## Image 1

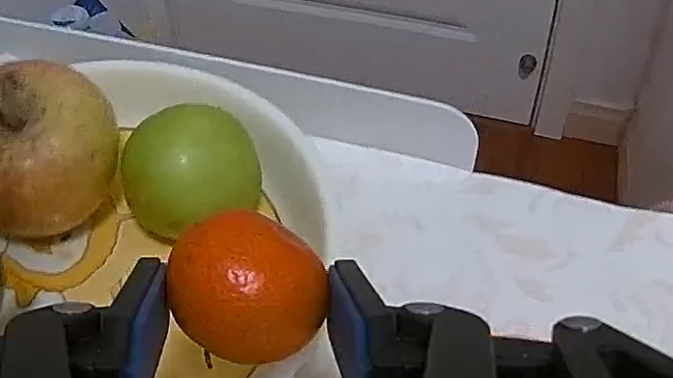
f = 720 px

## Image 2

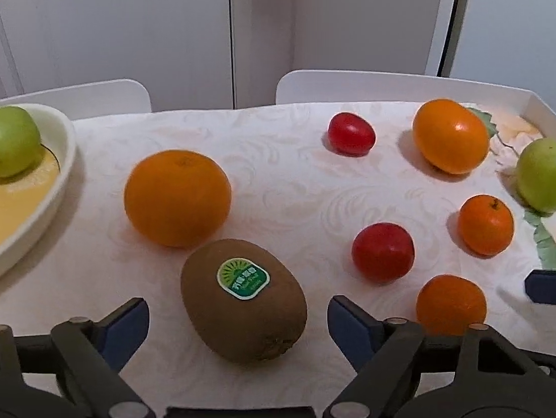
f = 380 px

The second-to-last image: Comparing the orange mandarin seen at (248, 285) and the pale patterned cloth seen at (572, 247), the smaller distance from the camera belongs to the orange mandarin.
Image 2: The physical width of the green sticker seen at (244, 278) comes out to 2 centimetres.
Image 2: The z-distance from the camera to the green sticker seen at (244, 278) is 15 centimetres.
